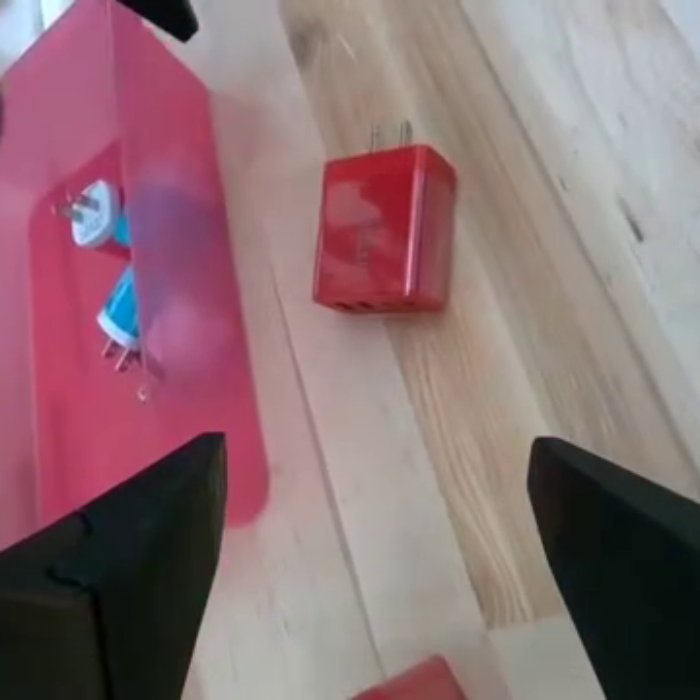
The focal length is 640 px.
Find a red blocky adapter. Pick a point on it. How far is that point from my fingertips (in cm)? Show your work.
Where the fingertips would meet: at (383, 461), depth ≈ 10.9 cm
Red blocky adapter: at (387, 201), depth ≈ 23.1 cm
Ahead = object depth - fingertip depth = 23.1 - 10.9 = 12.2 cm
Right of the fingertips ≈ 1.3 cm
Down from the fingertips ≈ -7.4 cm
Distance = √(ahead² + right² + down²) = √(12.2² + 1.3² + (-7.4)²) = 14.3 cm
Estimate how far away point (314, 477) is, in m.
0.27
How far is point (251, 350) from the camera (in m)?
0.30
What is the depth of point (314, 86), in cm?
30.0
